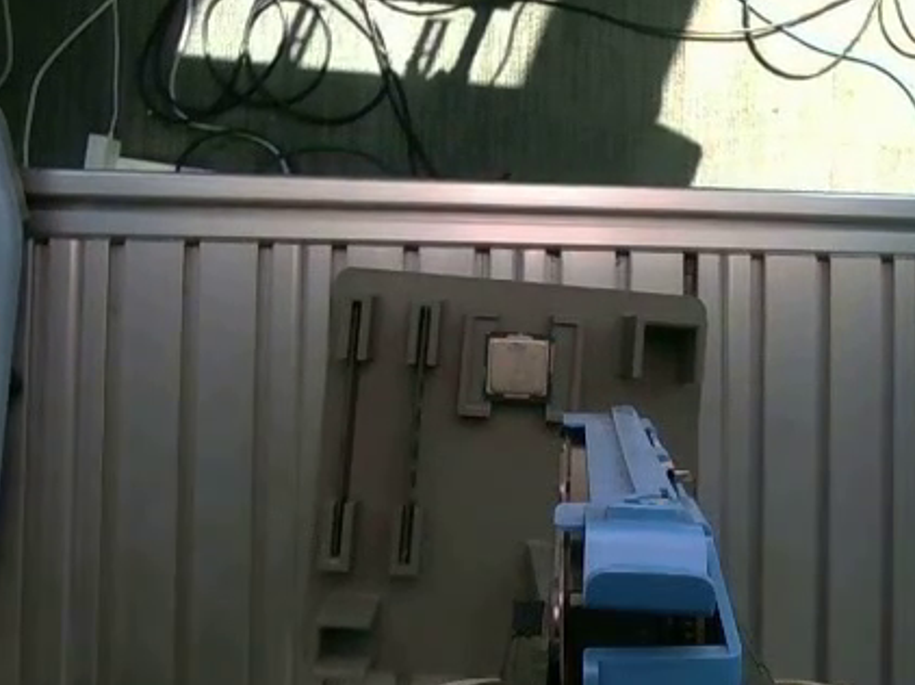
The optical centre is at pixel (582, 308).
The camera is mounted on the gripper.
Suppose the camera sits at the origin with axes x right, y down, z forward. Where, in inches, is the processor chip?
(-1.3, 1.2, 18.3)
